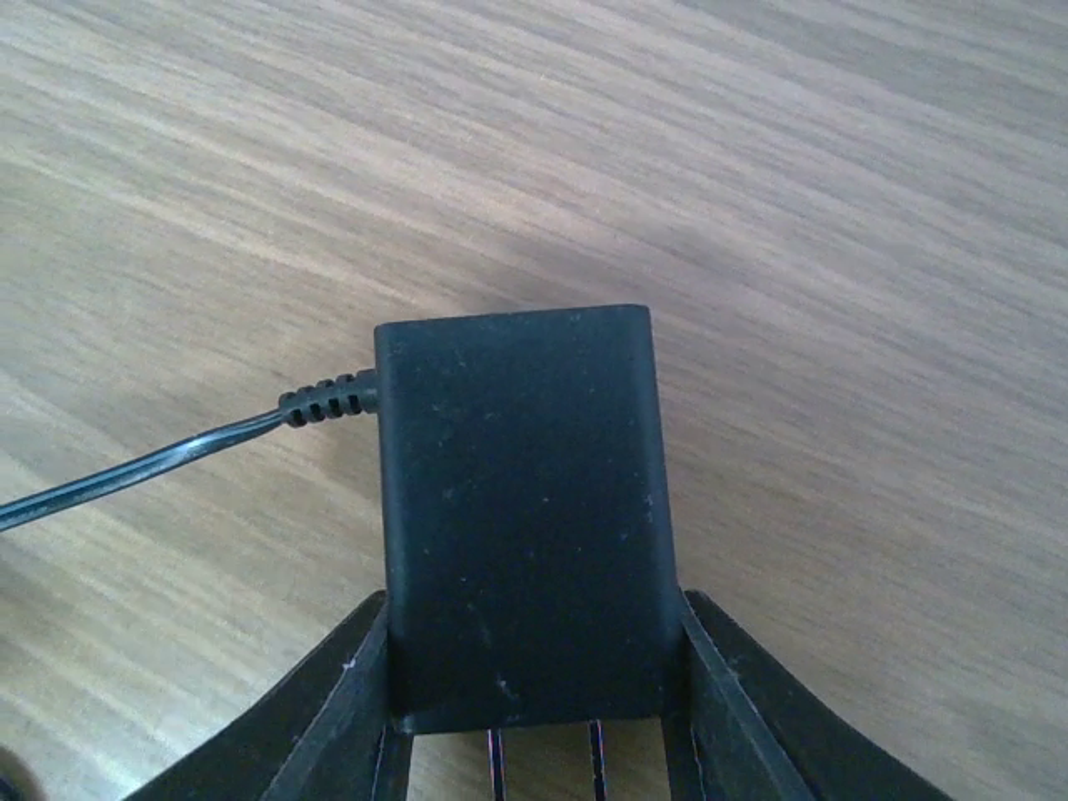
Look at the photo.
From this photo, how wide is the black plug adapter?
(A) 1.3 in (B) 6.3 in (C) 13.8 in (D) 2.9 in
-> A
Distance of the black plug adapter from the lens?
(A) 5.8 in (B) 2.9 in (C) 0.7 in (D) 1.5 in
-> B
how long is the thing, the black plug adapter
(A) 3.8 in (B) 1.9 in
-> B
